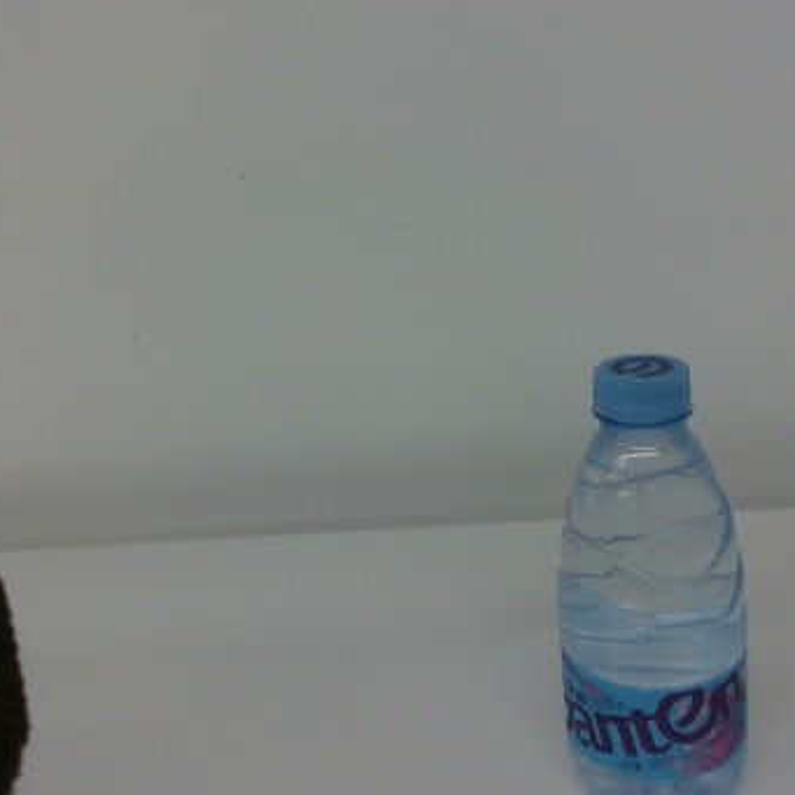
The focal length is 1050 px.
Query: How far is the bottle laterally from where the fingertips are?
Result: About 77 millimetres right, I think.
Query: How far does the hand need to go straight ahead to be even with the bottle?
Result: 201 millimetres along the approach axis.
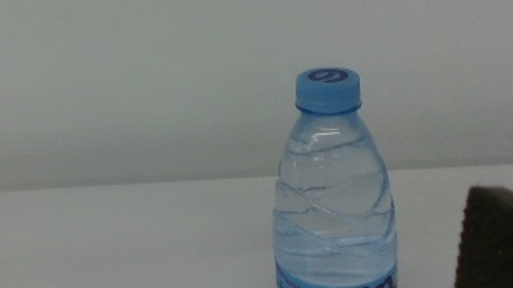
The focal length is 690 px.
Query: How far is the bottle laterally from where the fingertips are?
Result: About 78 millimetres right, I think.
Query: How far does the hand need to go straight ahead to be even with the bottle?
Result: 201 millimetres along the approach axis.
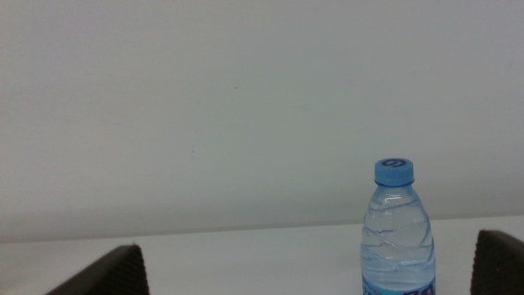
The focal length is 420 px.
Query: How far is the bottle laterally from where the fingertips are?
Result: About 77 millimetres right, I think.
Query: How far does the hand need to go straight ahead to be even with the bottle?
Result: 201 millimetres along the approach axis.
